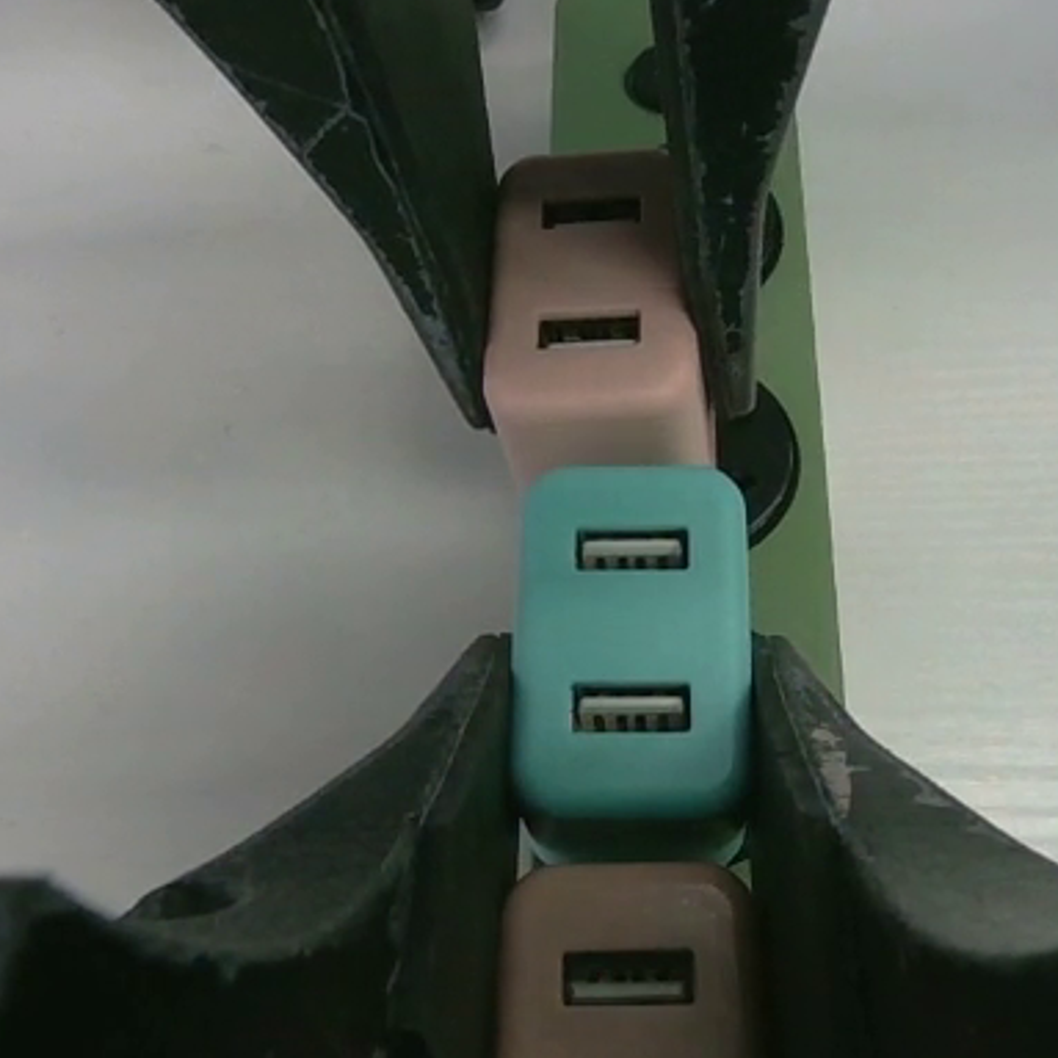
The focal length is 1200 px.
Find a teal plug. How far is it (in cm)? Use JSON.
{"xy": [631, 625], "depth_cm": 12.7}
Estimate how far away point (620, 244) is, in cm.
14.4
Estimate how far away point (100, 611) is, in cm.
22.1
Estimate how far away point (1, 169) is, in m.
0.274
